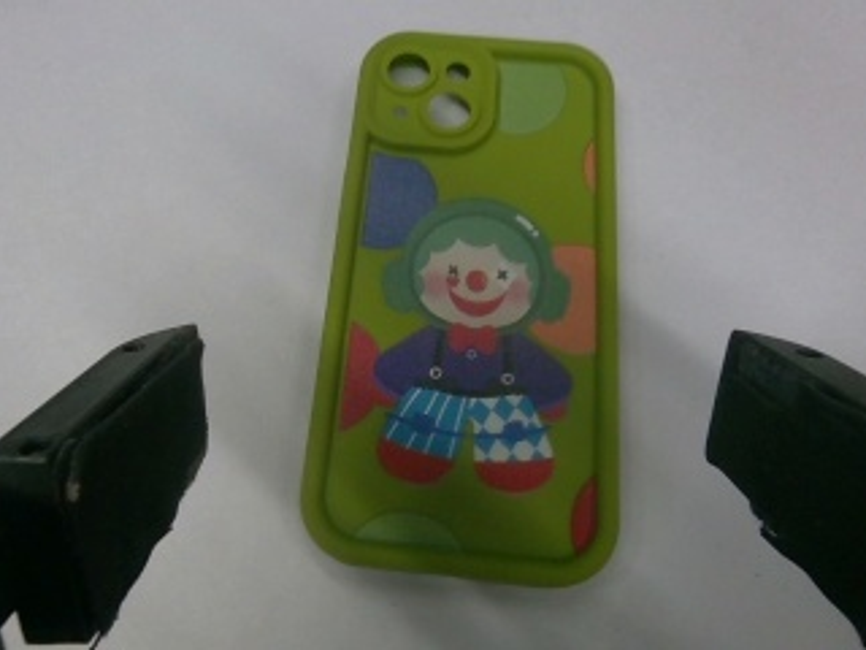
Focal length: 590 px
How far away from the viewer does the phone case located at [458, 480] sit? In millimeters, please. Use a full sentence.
The camera is separated from the phone case located at [458, 480] by 142 millimeters.
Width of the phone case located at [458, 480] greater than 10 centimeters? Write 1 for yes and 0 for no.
0
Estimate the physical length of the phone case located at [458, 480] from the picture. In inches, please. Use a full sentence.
Measured end to end, the phone case located at [458, 480] is approximately 5.9 inches.
